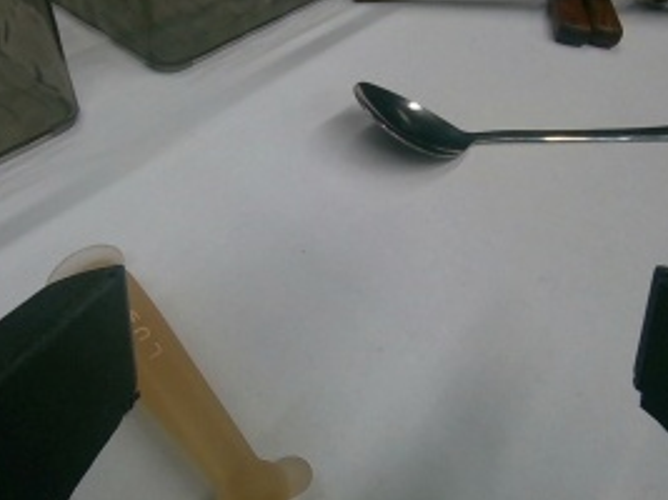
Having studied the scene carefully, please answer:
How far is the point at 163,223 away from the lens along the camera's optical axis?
0.172 meters

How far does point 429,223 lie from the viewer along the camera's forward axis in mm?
187

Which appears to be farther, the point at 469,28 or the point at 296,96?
the point at 469,28

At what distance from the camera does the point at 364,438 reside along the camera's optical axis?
0.137 meters

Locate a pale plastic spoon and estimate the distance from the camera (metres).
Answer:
(193,411), 0.124 metres

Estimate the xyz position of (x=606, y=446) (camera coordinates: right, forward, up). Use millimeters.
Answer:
(73, 144, -53)

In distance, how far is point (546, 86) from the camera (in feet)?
0.821

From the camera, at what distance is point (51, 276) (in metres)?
0.153

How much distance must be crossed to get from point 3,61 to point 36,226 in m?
0.050

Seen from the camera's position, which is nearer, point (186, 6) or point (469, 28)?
point (186, 6)

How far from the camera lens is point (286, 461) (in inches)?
5.04

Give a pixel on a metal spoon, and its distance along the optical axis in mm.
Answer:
(506, 131), 221 mm

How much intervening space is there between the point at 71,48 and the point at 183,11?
0.054 m

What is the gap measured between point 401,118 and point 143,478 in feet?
0.465

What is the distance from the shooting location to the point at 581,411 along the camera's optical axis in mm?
150

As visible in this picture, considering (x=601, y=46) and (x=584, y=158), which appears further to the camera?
(x=601, y=46)

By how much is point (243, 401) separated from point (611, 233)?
0.142 metres

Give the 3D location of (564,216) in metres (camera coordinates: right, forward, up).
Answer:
(0.084, 0.198, 0.012)

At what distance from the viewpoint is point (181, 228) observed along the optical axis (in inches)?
6.77
